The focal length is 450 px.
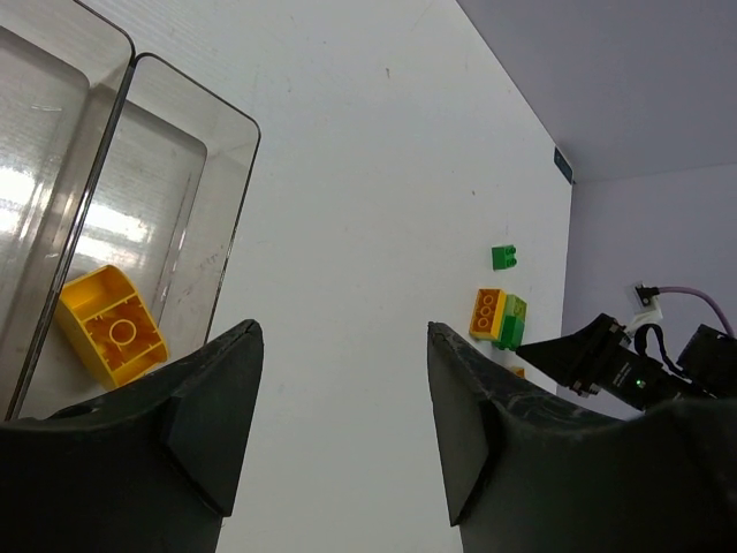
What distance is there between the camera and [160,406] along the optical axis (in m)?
0.078

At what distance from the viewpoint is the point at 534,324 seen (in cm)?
75.3

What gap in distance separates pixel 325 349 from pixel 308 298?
4.9cm

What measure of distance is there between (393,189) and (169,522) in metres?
0.419

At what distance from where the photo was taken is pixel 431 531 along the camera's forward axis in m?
0.520

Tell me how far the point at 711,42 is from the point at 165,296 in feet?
2.295

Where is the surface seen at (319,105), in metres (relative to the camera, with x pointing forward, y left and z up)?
(0.393, 0.035, 0.153)

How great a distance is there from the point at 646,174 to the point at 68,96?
0.970 meters

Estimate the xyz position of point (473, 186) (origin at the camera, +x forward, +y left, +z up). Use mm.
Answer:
(597, -151, 125)

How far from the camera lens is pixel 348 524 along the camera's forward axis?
1.370 feet

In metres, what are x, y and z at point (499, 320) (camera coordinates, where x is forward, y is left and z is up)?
(0.583, -0.180, -0.052)

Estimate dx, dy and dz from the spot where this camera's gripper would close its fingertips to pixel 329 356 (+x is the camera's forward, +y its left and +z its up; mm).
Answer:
(251, 21, -50)

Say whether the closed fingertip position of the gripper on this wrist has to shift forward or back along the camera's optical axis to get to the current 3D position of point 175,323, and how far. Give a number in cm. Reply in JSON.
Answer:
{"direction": "forward", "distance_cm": 13.9}

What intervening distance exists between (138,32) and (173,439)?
291 millimetres

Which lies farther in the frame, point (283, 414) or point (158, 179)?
point (283, 414)

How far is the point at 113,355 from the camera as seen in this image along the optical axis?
9.06 inches

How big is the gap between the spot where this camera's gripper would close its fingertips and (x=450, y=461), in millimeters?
55

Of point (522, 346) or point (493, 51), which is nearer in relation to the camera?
point (522, 346)

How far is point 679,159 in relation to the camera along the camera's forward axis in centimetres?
81.3

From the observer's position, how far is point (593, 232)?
36.29 inches

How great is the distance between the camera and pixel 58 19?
0.785ft

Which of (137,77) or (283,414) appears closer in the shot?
(137,77)

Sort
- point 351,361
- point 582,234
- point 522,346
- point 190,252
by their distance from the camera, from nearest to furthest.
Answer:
point 190,252 < point 351,361 < point 522,346 < point 582,234

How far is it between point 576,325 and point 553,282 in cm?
13.9

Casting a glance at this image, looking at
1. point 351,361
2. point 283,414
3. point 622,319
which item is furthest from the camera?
point 622,319

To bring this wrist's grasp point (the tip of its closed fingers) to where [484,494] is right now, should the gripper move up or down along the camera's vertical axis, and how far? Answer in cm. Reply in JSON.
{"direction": "down", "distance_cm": 2.2}

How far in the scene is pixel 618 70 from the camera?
633mm
